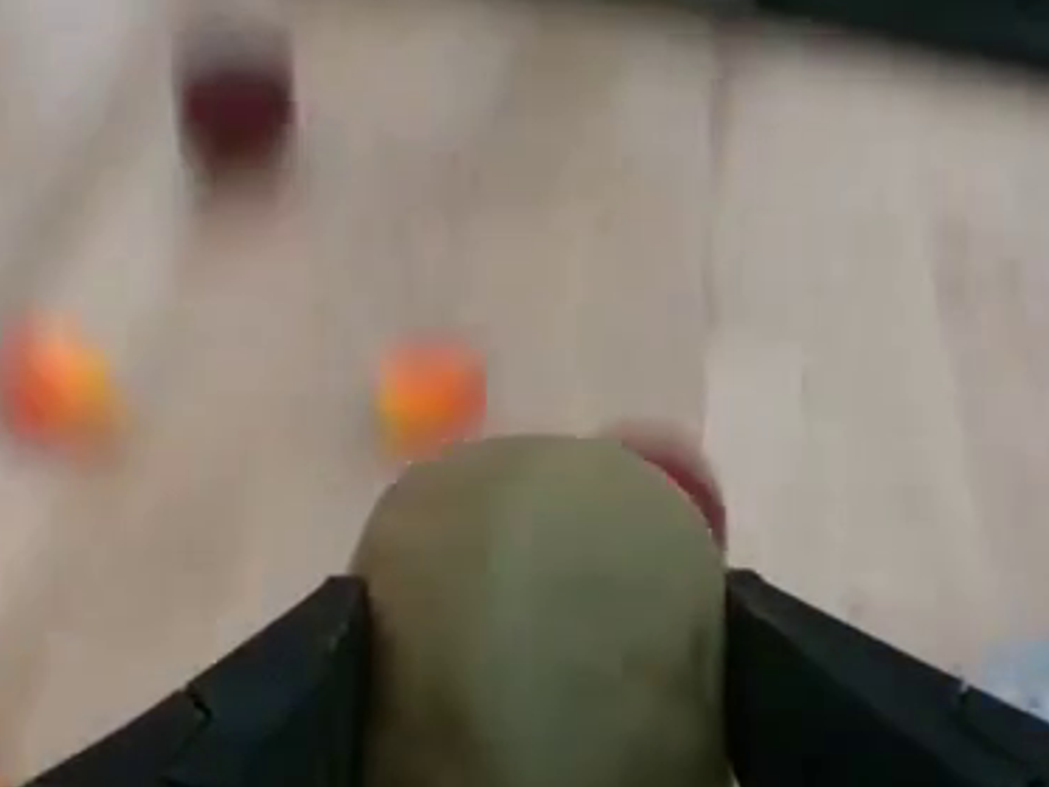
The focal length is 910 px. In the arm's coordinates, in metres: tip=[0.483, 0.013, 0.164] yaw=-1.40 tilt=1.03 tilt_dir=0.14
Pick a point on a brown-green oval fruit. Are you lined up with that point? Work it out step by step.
Brown-green oval fruit: at (538, 681)
Spot straight below the gripper: (536, 611)
Offset right in the picture ≈ -0.003 m
Offset up in the picture ≈ -0.015 m
Picture right, in the arm's axes = (cos(yaw), sin(yaw)) = (cos(-1.40), sin(-1.40)) = (0.170, -0.985)
Picture up, in the arm's axes = (-sin(yaw), cos(yaw)) = (0.985, 0.170)
Move = offset right × picture right + offset up × picture up = -0.003 × (0.170, -0.985) + (-0.015) × (0.985, 0.170) = (-0.015, 0.000) m
Goal = tip + move = (0.483, 0.013) + (-0.015, 0.000) = (0.468, 0.013) m
Distance to move = √((-0.015)² + 0.000²) = 0.015 m
Lined up (within 0.02 m)? 0.015 < 0.02, so yes
